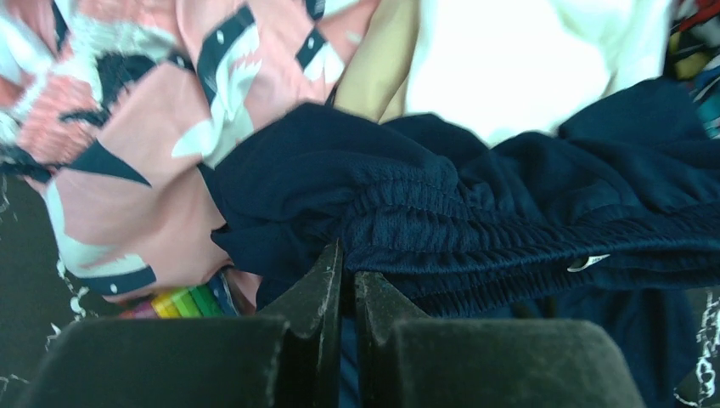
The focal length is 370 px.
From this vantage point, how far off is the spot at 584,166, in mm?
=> I'd say 212 millimeters.
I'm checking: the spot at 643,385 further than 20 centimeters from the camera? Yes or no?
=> yes
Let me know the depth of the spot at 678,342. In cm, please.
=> 32.3 centimeters, roughly.
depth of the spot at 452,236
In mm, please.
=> Around 151 millimeters.
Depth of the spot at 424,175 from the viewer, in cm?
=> Roughly 15.7 centimeters.
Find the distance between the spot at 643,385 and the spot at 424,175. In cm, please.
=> It's about 32.6 centimeters.
